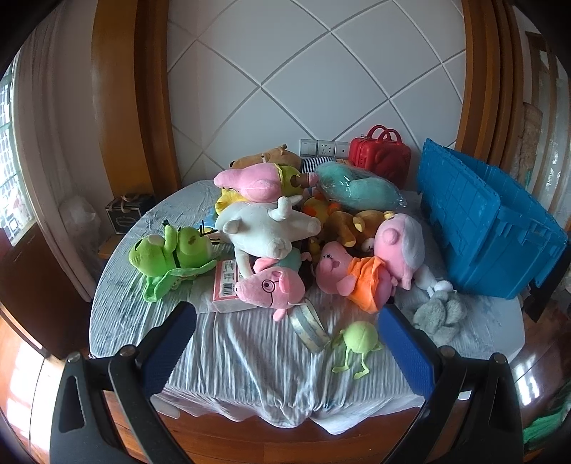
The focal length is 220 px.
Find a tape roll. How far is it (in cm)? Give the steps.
Position in the image: (309, 327)
Edge pixels: (296, 334), (320, 321)
Size in pixels = √((320 - 296)² + (334 - 321)²) = 27 px
Real size ≈ 4.8 cm
Depth = focal length × real size / size in pixels = 220 × 4.8 / 27 = 39.1 cm
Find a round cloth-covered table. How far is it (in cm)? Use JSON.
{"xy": [250, 353], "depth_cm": 37.3}
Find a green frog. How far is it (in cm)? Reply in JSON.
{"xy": [168, 250], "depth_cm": 43.9}
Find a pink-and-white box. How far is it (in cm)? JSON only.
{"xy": [225, 282], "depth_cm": 44.1}
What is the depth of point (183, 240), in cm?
44.3
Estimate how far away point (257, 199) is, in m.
0.517
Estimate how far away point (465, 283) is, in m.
0.439
